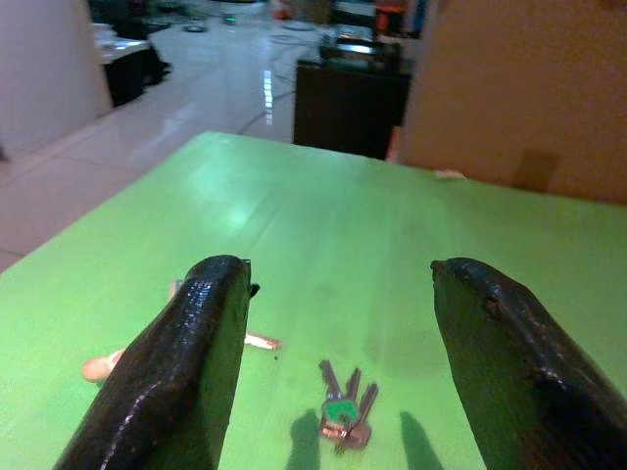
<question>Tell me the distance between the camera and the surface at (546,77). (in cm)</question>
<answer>43.2 centimeters.</answer>
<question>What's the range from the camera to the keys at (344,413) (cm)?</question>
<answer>23.2 centimeters.</answer>
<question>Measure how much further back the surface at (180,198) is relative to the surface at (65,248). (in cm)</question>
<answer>8.0 centimeters.</answer>
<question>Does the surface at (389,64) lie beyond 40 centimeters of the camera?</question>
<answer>Yes.</answer>
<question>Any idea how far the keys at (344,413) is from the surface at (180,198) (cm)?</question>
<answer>27.9 centimeters.</answer>
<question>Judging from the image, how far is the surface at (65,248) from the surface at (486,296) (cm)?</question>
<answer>35.4 centimeters.</answer>
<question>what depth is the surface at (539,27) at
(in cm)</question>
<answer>40.8 centimeters.</answer>
